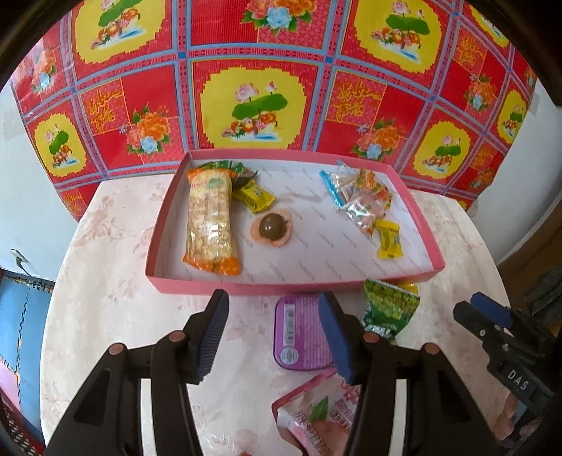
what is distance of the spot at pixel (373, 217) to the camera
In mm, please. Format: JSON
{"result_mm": 211}
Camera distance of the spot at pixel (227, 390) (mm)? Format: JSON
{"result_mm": 126}
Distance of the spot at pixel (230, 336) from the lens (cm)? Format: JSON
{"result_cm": 15}
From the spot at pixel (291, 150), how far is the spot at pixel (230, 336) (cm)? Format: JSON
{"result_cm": 22}
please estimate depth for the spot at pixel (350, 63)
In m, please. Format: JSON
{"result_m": 0.16}
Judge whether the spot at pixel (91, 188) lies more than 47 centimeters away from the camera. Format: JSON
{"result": false}
